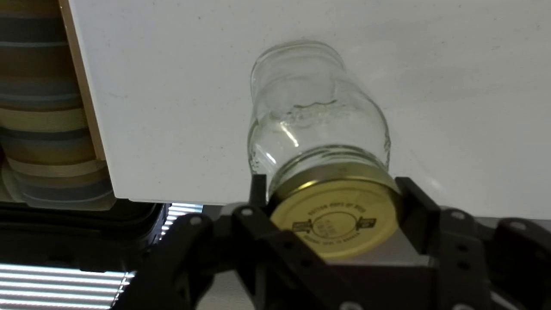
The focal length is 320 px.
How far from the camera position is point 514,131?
334 millimetres

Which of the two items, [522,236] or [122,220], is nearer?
[522,236]

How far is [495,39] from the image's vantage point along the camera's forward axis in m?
0.279

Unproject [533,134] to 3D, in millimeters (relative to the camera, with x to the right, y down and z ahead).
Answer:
(274, -24, 336)

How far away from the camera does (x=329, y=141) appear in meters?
0.154

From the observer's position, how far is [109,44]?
26.8cm

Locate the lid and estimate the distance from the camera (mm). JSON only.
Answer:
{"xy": [333, 224], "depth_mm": 150}

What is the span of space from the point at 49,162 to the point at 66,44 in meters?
0.150

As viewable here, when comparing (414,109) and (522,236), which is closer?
(522,236)

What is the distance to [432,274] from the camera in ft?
0.297

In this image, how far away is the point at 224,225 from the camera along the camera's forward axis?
0.121 metres

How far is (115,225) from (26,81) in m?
0.398

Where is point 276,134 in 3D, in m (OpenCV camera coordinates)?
(0.000, -0.012, 0.171)

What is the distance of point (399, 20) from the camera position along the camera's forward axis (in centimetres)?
26.7

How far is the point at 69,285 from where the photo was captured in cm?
73.1

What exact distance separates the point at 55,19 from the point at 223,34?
0.573 feet

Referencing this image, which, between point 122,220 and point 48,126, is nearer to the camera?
point 48,126

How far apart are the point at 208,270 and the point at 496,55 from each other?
0.313 meters
